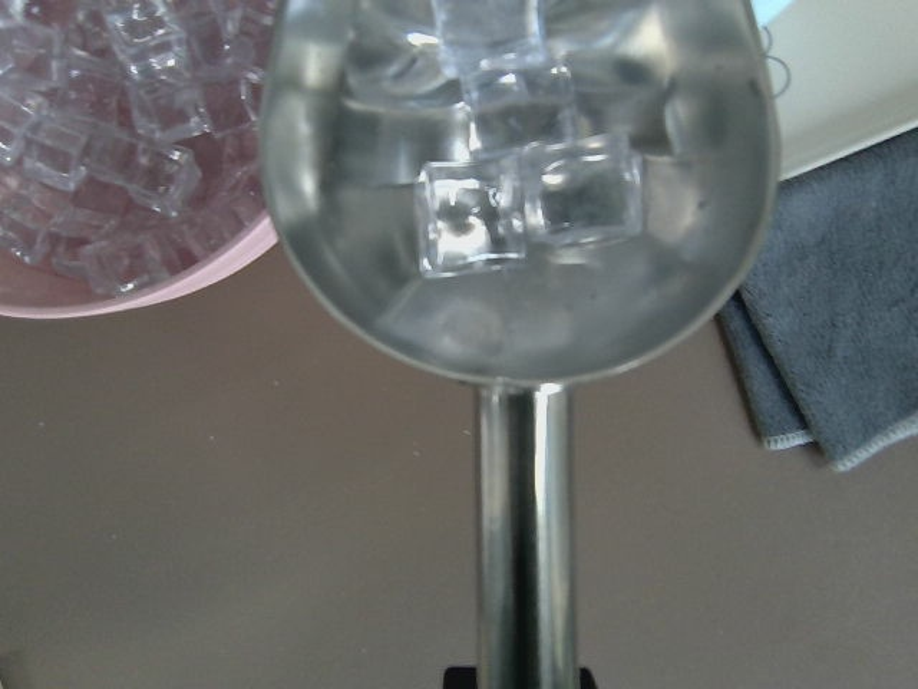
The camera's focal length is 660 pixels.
- Would you need to subtract from the pink bowl at (33, 293)'s x-coordinate to reach the centre's x?
- no
- Cropping away the half of the image with the part of the pink bowl at (33, 293), which half would be kept, right or left?
- right
